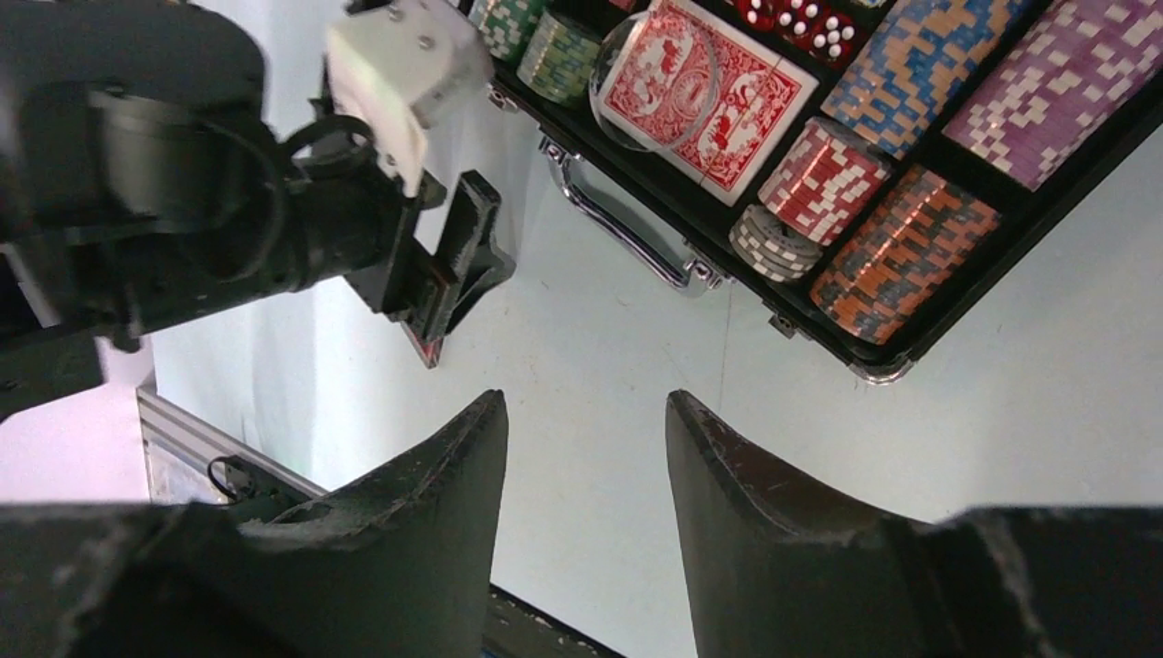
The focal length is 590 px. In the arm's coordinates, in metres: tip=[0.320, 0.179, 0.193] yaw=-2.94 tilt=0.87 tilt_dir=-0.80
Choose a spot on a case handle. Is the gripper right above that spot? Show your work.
Case handle: pixel (691, 277)
Spot straight below the gripper: (782, 305)
Error right in the picture ≈ -0.043 m
Error up in the picture ≈ 0.014 m
Picture right, in the arm's axes = (cos(yaw), sin(yaw)) = (cos(-2.94), sin(-2.94)) = (-0.980, -0.200)
Picture up, in the arm's axes = (-sin(yaw), cos(yaw)) = (0.200, -0.980)
Move = error right * picture right + error up * picture up = -0.043 * (-0.980, -0.200) + 0.014 * (0.200, -0.980) = (0.045, -0.005) m
Target = tip + move = (0.320, 0.179) + (0.045, -0.005) = (0.365, 0.174) m
Length of the move = sqrt(0.045^2 + (-0.005)^2) = 0.045 m
Lined up (within 0.02 m)? 0.045 >= 0.02, so no
